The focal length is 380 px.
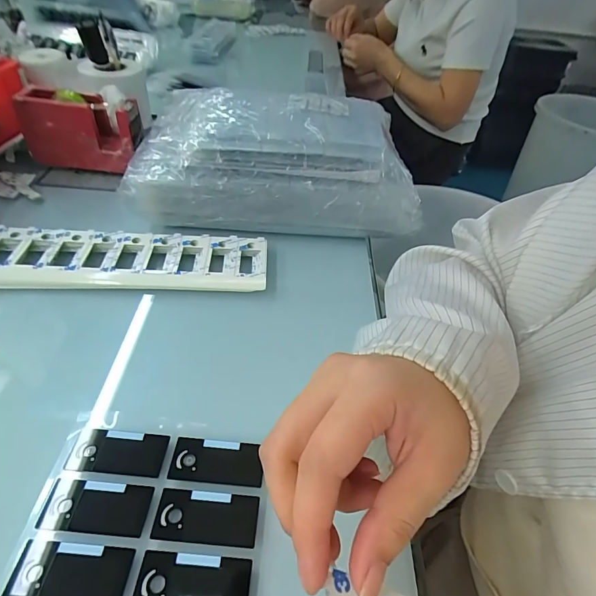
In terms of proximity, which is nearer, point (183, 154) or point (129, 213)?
point (183, 154)

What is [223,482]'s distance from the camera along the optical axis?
0.238m

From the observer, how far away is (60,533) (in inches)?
8.25

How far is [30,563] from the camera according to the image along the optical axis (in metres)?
0.200

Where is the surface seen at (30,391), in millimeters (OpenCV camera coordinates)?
(-691, 242, 966)

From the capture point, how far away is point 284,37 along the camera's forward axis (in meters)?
1.134

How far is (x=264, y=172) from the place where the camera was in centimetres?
37.5

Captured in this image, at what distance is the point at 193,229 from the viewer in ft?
1.359

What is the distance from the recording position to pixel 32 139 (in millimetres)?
458

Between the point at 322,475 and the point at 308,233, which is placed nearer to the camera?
the point at 322,475

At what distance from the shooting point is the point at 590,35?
1930 millimetres

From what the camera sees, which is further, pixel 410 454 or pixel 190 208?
pixel 190 208

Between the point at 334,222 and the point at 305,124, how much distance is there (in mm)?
105

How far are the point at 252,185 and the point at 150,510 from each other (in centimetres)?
28.8

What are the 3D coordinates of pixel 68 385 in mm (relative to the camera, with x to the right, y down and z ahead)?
(-618, 235, 1007)

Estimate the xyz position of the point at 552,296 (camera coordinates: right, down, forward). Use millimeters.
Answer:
(177, -1, 265)

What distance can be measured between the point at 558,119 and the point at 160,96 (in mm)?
1524

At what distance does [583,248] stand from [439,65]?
0.847 m

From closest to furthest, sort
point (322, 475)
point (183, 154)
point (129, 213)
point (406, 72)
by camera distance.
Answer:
point (322, 475)
point (183, 154)
point (129, 213)
point (406, 72)

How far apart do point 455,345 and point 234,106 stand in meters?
0.356

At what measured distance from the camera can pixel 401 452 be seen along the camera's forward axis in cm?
16.6

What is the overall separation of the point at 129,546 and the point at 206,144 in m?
0.324

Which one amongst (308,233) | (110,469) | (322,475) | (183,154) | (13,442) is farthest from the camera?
(13,442)
